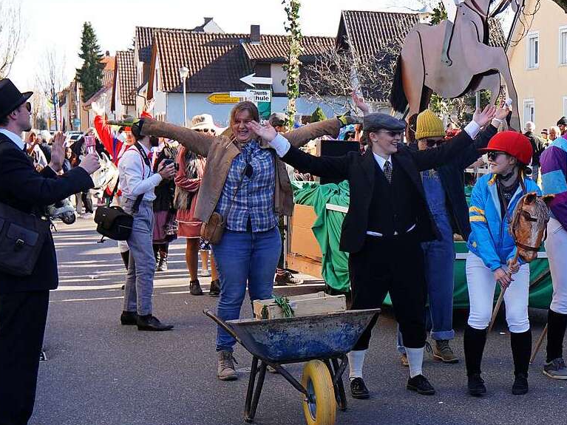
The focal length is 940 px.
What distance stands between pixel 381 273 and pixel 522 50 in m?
37.0

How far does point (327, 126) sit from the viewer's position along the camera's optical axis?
6.87m

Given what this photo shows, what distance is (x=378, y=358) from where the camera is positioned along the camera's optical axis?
756 cm

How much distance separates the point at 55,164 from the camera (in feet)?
17.1

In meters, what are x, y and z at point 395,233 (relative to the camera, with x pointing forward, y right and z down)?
(6.14, 0.73, 0.13)

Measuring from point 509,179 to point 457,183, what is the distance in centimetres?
100

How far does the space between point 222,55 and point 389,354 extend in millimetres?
49829

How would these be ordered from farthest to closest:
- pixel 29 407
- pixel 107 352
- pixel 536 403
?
pixel 107 352, pixel 536 403, pixel 29 407

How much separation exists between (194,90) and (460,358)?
158 ft

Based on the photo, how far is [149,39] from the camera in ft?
213

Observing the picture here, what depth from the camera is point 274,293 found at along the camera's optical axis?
35.1 feet

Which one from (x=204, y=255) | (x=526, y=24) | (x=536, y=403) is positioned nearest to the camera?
(x=536, y=403)

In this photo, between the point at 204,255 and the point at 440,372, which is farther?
the point at 204,255

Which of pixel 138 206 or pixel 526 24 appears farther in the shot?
pixel 526 24

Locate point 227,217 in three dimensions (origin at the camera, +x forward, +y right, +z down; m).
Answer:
(6.64, -0.40, 0.04)

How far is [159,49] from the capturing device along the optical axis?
181 feet

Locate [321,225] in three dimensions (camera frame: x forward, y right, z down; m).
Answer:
(9.85, 0.40, 0.14)

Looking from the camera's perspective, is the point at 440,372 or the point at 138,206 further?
the point at 138,206

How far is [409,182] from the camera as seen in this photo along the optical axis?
20.4 ft

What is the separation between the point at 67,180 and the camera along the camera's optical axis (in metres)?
5.00

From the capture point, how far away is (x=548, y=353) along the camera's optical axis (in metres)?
6.95

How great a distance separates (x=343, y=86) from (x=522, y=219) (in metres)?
35.9

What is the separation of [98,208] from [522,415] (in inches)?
162
